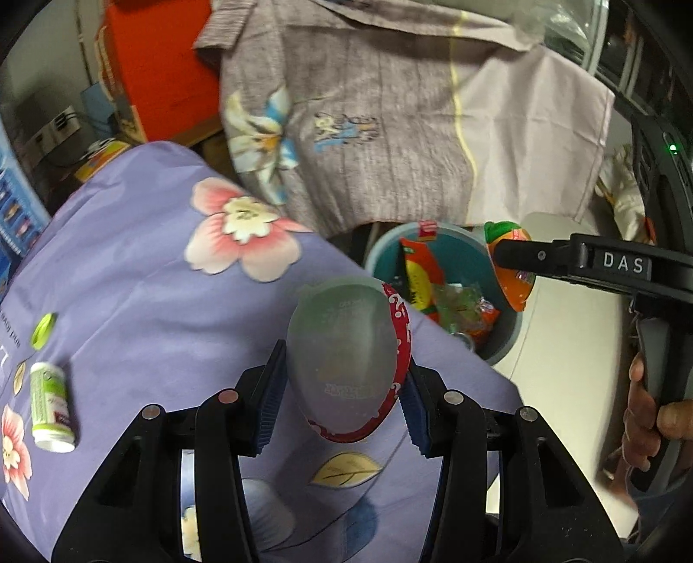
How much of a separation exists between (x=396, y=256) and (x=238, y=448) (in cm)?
35.8

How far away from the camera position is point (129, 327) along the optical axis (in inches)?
8.10

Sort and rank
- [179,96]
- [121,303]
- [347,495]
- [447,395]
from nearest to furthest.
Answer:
[447,395], [347,495], [121,303], [179,96]

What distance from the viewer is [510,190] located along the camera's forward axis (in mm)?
456

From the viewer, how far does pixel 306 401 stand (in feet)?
0.326

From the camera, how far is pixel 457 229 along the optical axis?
38.3 cm

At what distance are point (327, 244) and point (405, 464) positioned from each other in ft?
0.685

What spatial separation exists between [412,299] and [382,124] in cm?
32.4

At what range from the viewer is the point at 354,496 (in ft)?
0.478

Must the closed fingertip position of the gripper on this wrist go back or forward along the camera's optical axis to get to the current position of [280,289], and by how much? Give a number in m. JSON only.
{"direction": "forward", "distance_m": 0.104}

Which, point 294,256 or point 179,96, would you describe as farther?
point 179,96

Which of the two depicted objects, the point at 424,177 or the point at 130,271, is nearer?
the point at 130,271

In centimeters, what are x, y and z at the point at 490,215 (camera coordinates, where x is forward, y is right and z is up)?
(48.1, 31.4, 13.7)

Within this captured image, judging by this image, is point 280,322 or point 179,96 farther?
point 179,96

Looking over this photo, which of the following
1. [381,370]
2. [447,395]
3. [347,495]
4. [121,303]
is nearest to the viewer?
[447,395]

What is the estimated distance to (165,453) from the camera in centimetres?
5.1

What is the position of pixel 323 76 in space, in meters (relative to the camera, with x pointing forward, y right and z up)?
(0.427, -0.032, 0.418)

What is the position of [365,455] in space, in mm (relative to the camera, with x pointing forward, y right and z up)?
(164, 19, -129)

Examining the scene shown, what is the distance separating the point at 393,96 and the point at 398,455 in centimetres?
58.8

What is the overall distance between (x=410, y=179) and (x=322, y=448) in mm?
385

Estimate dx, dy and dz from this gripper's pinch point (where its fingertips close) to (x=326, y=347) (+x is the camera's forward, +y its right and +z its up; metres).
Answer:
(-0.024, -0.005, 0.007)

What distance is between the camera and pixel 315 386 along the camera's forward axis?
0.100 m

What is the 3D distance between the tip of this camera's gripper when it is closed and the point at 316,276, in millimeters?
117

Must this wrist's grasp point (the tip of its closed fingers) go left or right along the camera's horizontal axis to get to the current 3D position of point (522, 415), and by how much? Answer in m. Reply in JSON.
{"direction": "right", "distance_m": 0.056}

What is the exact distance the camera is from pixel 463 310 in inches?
12.92

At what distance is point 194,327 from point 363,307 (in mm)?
177

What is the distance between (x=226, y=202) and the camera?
10.37 inches
